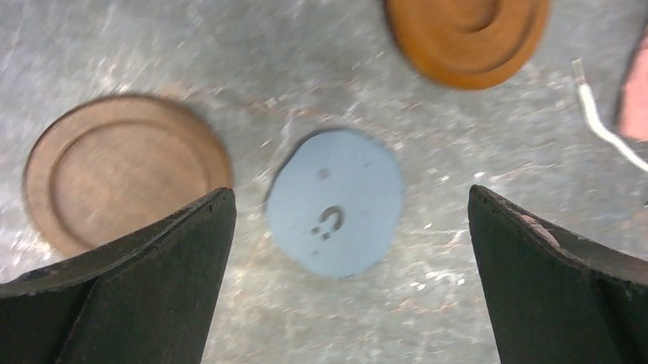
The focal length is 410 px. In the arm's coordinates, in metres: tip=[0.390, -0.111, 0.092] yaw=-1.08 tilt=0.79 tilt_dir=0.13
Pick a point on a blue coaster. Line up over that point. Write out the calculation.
Blue coaster: pixel (335, 196)
Where the gripper would land: (301, 159)
Gap right in the picture ≈ 0.019 m
Gap up in the picture ≈ -0.024 m
Picture right, in the arm's axes = (cos(yaw), sin(yaw)) = (cos(-1.08), sin(-1.08)) = (0.471, -0.882)
Picture up, in the arm's axes = (-sin(yaw), cos(yaw)) = (0.882, 0.471)
Move = gap right · picture right + gap up · picture up = 0.019 · (0.471, -0.882) + (-0.024) · (0.882, 0.471) = (-0.012, -0.028) m
New position = tip + move = (0.390, -0.111) + (-0.012, -0.028) = (0.378, -0.139) m
Distance to move = √((-0.012)² + (-0.028)²) = 0.030 m
Lined up already (within 0.02 m)? 0.030 ≥ 0.02, so no
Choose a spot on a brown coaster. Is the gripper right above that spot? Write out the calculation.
Brown coaster: pixel (128, 158)
Where the gripper would land: (301, 159)
Gap right in the picture ≈ -0.084 m
Gap up in the picture ≈ 0.008 m
Picture right, in the arm's axes = (cos(yaw), sin(yaw)) = (cos(-1.08), sin(-1.08)) = (0.471, -0.882)
Picture up, in the arm's axes = (-sin(yaw), cos(yaw)) = (0.882, 0.471)
Move = gap right · picture right + gap up · picture up = -0.084 · (0.471, -0.882) + 0.008 · (0.882, 0.471) = (-0.033, 0.078) m
New position = tip + move = (0.390, -0.111) + (-0.033, 0.078) = (0.357, -0.033) m
Distance to move = √((-0.033)² + 0.078²) = 0.085 m
Lined up (within 0.02 m)? 0.085 ≥ 0.02, so no
